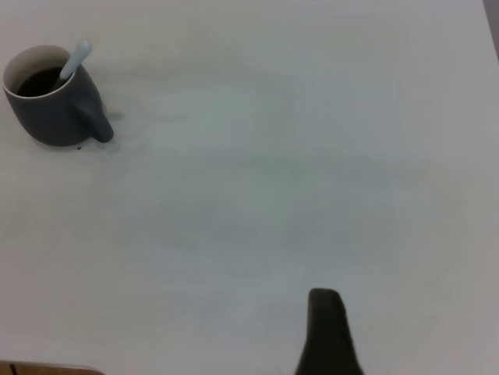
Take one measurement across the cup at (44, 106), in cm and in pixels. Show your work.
True span: about 9.3 cm
Edges: (19, 119), (93, 82)
Apparent span = sqrt((93 - 19)^2 + (119 - 82)^2) = 83 px
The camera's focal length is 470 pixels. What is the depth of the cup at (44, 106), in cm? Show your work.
Depth = focal length * true span / apparent span = 470 * 9.3 / 83 = 52.7 cm
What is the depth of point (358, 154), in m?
0.568
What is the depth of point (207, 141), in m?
0.581
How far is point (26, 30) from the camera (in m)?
0.678
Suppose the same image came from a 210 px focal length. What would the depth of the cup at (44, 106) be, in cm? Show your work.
Depth = focal length * true span / apparent span = 210 * 9.3 / 83 = 23.5 cm
